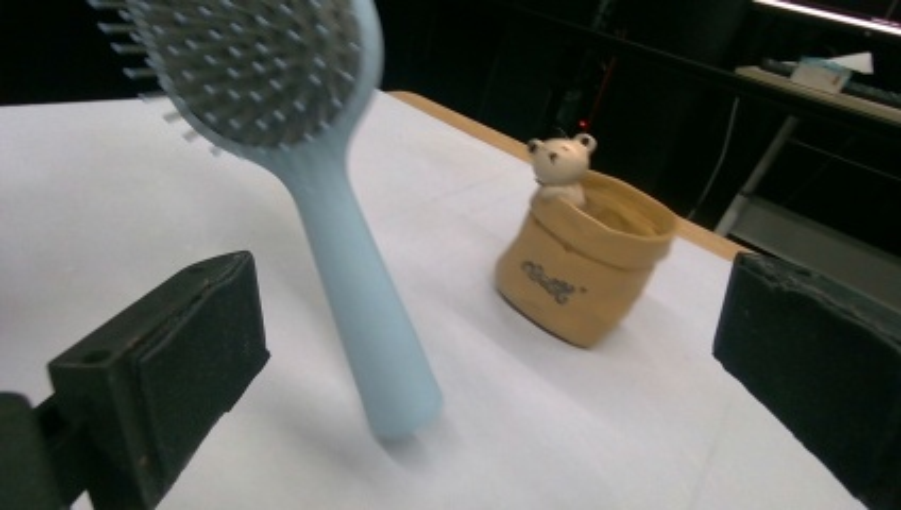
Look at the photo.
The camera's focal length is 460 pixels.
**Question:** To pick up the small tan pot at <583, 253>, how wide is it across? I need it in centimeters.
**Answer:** 7 centimeters

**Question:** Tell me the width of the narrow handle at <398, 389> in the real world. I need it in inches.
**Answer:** 1 inch

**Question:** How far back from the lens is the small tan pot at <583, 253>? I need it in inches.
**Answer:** 9 inches

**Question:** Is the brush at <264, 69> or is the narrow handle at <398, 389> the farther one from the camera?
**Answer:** the narrow handle

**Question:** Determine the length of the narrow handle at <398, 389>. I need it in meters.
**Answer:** 0.10 meters

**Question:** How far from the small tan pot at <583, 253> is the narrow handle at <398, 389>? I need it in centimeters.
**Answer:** 12 centimeters

